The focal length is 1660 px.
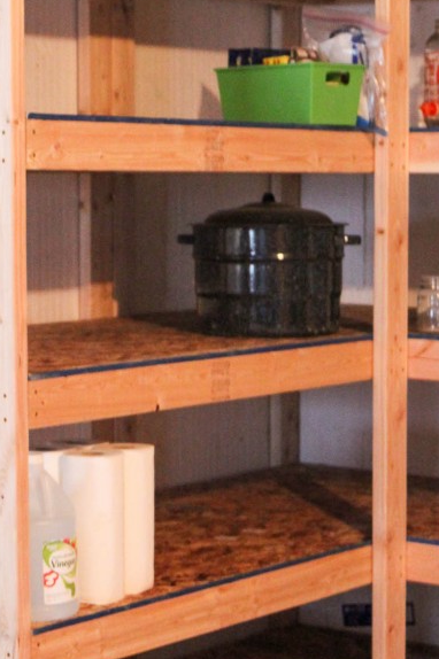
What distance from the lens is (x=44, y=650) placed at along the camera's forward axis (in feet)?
10.7

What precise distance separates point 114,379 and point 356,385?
7.10 feet

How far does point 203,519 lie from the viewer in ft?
14.6

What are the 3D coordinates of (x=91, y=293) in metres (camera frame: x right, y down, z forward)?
(-0.36, -0.10, 4.66)

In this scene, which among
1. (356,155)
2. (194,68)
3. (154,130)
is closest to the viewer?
(154,130)

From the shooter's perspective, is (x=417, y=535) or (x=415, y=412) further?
(x=415, y=412)

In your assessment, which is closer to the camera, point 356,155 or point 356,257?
point 356,155

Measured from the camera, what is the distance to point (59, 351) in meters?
3.73

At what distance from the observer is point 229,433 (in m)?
5.29

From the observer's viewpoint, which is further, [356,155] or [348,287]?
[348,287]

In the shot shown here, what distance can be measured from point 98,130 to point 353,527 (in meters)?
1.56

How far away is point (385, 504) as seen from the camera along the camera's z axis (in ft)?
13.8

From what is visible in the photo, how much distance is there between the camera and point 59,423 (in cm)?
329

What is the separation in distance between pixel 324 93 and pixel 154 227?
43.8 inches

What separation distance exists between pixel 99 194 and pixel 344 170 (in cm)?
88

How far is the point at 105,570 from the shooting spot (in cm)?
348

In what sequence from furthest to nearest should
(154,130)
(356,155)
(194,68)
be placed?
(194,68) > (356,155) > (154,130)

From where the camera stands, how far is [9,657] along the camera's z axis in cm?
323

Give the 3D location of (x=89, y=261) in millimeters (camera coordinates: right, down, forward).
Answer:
(-365, -191, 4640)

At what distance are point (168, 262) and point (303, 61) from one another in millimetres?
1119

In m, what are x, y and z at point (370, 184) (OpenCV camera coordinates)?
(0.49, -0.47, 5.35)

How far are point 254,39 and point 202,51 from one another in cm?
31

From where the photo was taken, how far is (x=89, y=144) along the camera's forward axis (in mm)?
3313
